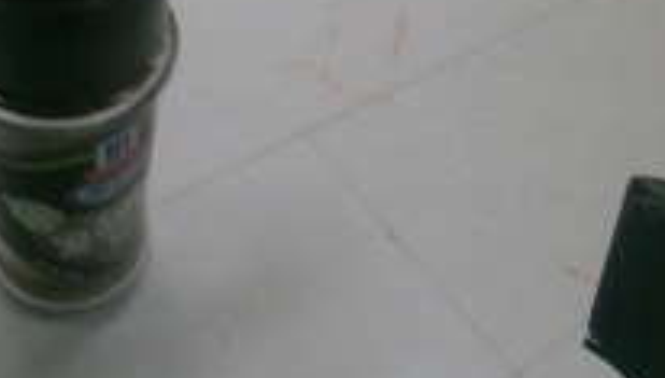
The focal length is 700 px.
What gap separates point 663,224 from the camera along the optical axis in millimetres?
83

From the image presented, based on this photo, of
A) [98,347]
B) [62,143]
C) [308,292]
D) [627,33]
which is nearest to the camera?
[62,143]

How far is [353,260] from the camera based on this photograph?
200mm

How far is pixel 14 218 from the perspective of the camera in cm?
13.3

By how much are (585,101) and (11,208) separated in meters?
0.200

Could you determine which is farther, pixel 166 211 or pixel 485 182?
pixel 485 182

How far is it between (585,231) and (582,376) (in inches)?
1.91

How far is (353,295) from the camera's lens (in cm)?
19.3

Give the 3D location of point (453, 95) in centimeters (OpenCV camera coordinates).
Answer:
(3.9, -3.0, 24.9)

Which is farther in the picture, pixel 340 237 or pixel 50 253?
pixel 340 237

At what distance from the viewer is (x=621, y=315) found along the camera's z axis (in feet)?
0.293

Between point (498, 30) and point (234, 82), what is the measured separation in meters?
0.103

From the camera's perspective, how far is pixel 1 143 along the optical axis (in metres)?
0.114

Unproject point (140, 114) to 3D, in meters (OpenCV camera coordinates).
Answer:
(-0.034, -0.013, 0.120)

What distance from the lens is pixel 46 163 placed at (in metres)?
0.117

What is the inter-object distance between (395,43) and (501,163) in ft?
0.185

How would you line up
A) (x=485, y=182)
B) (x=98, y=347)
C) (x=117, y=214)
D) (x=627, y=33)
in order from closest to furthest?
(x=117, y=214)
(x=98, y=347)
(x=485, y=182)
(x=627, y=33)

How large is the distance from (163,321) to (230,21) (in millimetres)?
114

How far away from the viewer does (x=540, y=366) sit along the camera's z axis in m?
0.196

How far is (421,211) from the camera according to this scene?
21.6cm

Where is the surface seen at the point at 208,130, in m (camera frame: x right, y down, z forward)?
(-0.038, -0.018, 0.213)

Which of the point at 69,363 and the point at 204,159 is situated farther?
the point at 204,159
